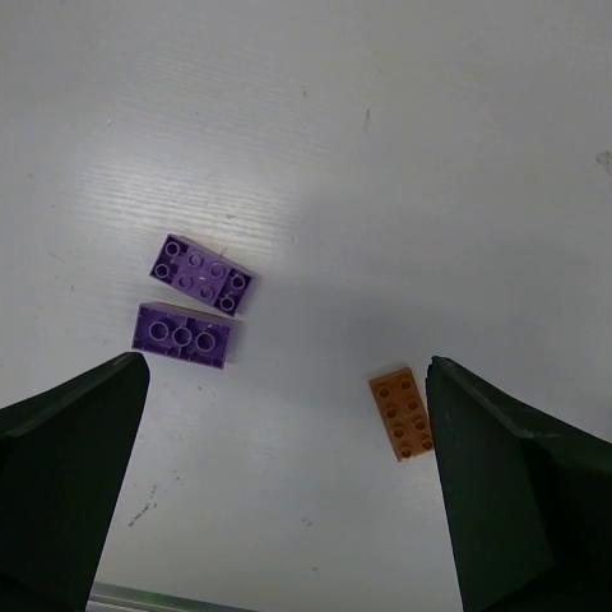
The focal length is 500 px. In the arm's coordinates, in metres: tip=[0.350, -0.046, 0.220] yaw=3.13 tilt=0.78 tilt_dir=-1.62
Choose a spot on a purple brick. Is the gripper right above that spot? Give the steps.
Purple brick: at (199, 273)
Spot straight below the gripper: (282, 302)
Gap right in the picture ≈ -0.054 m
Gap up in the picture ≈ 0.021 m
Picture right, in the arm's axes = (cos(yaw), sin(yaw)) = (cos(3.13), sin(3.13)) = (-1.000, 0.012)
Picture up, in the arm's axes = (-sin(yaw), cos(yaw)) = (-0.012, -1.000)
Move = gap right × picture right + gap up × picture up = -0.054 × (-1.000, 0.012) + 0.021 × (-0.012, -1.000) = (0.054, -0.022) m
Goal = tip + move = (0.350, -0.046) + (0.054, -0.022) = (0.404, -0.068) m
Distance to move = √(0.054² + (-0.022)²) = 0.058 m
Lined up (within 0.02 m)? 0.058 ≥ 0.02, so no
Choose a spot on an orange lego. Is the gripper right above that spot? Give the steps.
Orange lego: at (406, 420)
Spot straight below the gripper: (282, 302)
Gap right in the picture ≈ 0.089 m
Gap up in the picture ≈ -0.085 m
Picture right, in the arm's axes = (cos(yaw), sin(yaw)) = (cos(3.13), sin(3.13)) = (-1.000, 0.012)
Picture up, in the arm's axes = (-sin(yaw), cos(yaw)) = (-0.012, -1.000)
Move = gap right × picture right + gap up × picture up = 0.089 × (-1.000, 0.012) + (-0.085) × (-0.012, -1.000) = (-0.088, 0.086) m
Goal = tip + move = (0.350, -0.046) + (-0.088, 0.086) = (0.262, 0.040) m
Distance to move = √((-0.088)² + 0.086²) = 0.123 m
Lined up (within 0.02 m)? 0.123 ≥ 0.02, so no
